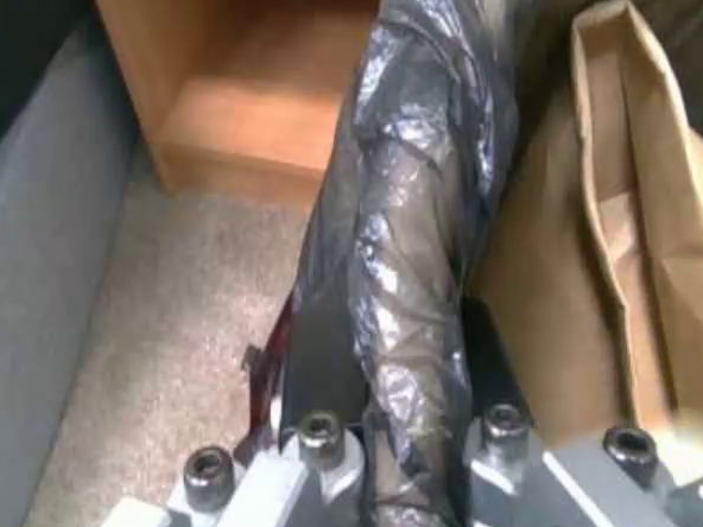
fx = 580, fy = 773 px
Is the spot at (18,202) or is the spot at (82,148) the farther one from the camera?
=> the spot at (82,148)
Check which of the spot at (138,4) and the spot at (37,45) is farther from the camera.
=> the spot at (138,4)
How far apart are the spot at (20,199) and the spot at (329,101) in real space, point to point?
=> 12.3 inches
How far would I have to move to get from the spot at (18,202) to the spot at (82,148) in a straight line?
=> 3.7 inches
Are the camera and the spot at (48,129) more than 30 inches apart? Reply YES or NO.
=> NO
At what distance from the camera does the spot at (329,101) appear?
=> 25.1 inches
What is the depth value of the spot at (20,199)?
=> 18.8 inches
If I drew a straight line from the spot at (138,4) to the spot at (37,45), how long would it be?
=> 4.3 inches
